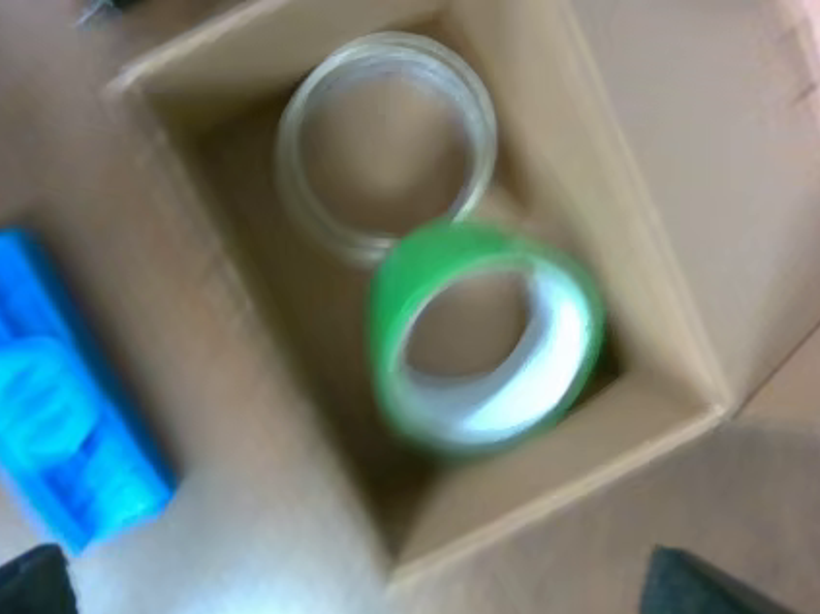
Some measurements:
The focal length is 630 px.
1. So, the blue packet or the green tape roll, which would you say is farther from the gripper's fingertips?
the blue packet
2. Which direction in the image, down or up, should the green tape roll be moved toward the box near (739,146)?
up
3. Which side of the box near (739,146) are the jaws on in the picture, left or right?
left
